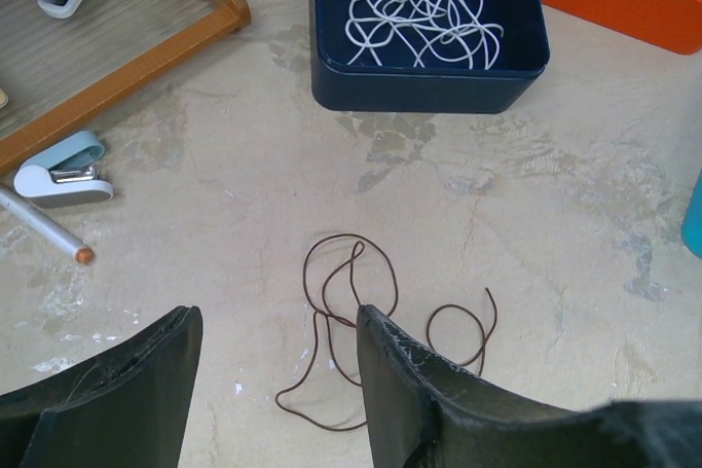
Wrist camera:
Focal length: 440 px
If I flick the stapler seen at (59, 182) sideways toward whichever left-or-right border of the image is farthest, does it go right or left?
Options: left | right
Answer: right
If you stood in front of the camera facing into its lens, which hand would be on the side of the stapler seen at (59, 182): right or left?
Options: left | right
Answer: right
